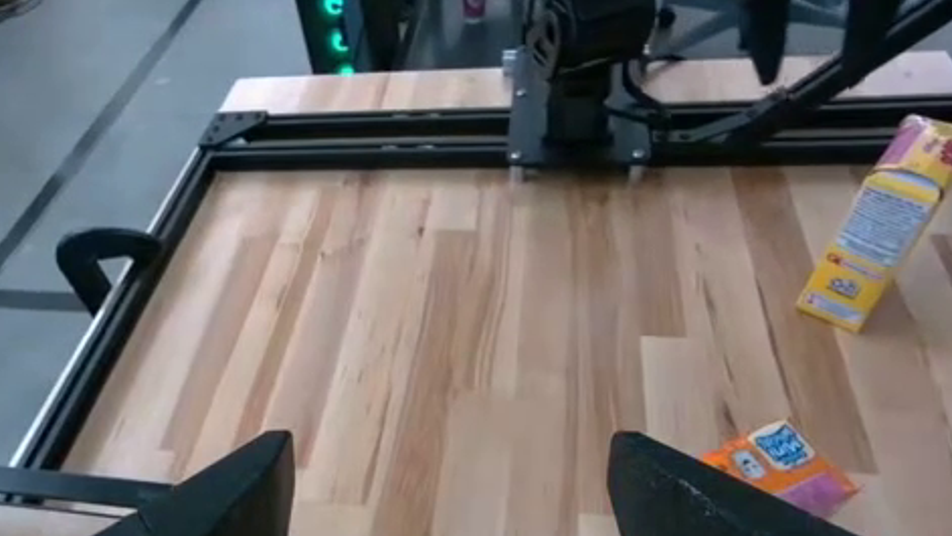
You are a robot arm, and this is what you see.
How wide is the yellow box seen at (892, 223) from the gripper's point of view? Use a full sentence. For the yellow box seen at (892, 223), the width is 0.045 metres.
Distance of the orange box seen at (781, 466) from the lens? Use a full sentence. Measured from the camera, the orange box seen at (781, 466) is 0.275 metres away.
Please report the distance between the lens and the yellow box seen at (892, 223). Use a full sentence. From where the picture was taken, the yellow box seen at (892, 223) is about 0.389 metres away.
